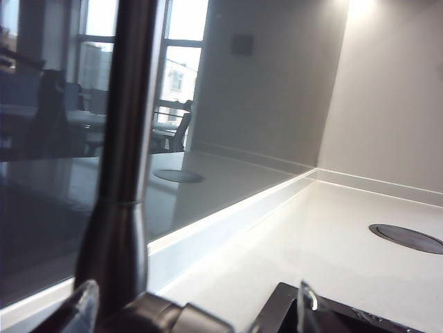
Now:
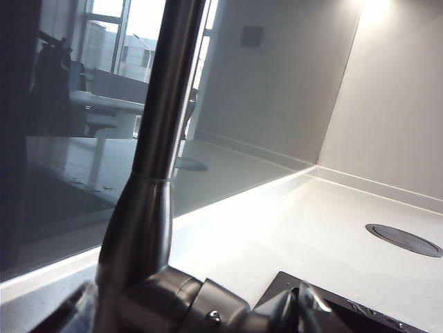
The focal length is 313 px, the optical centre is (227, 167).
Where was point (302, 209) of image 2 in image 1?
[303, 214]
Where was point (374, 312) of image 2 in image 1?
[380, 319]
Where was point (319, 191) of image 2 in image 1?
[320, 193]
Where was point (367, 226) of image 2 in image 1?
[370, 227]
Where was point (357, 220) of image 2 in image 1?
[360, 221]
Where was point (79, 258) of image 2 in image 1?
[62, 287]
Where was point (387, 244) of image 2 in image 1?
[393, 244]
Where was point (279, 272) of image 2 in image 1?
[279, 283]
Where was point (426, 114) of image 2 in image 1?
[423, 108]
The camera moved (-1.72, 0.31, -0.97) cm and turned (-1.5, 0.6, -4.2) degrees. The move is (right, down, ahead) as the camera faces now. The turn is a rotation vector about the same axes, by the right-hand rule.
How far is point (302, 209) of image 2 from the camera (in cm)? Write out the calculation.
In image 1: (303, 214)
Lens distortion: small
With the camera's turn undone = (303, 214) rotated by (1.5, -0.6, 4.2) degrees = (296, 211)
Shift in x = 296 - 302 = -6 px, too small to triangulate
Estimated depth ≈ 76.8 cm
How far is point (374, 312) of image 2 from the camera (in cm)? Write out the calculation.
In image 1: (380, 319)
Lens distortion: small
With the camera's turn undone = (380, 319) rotated by (1.5, -0.6, 4.2) degrees = (363, 319)
Shift in x = 363 - 374 = -11 px
Pixels from centre = 363 - 227 = 136 px
Depth = (focal length · move right - pixels from centre · move ahead) / shift = (313 · (-1.72) - 136 · (-0.97)) / (-11) = (-538.36 - (-131.92)) / (-11) = -406.44 / (-11) = 36.9 cm
